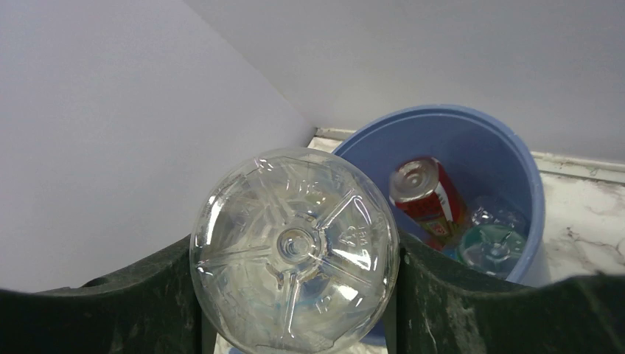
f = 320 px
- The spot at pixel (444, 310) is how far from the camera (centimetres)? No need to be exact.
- approximately 6 cm
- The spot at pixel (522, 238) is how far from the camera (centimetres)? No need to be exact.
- approximately 27 cm
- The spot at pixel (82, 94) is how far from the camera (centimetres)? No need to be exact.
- approximately 63 cm
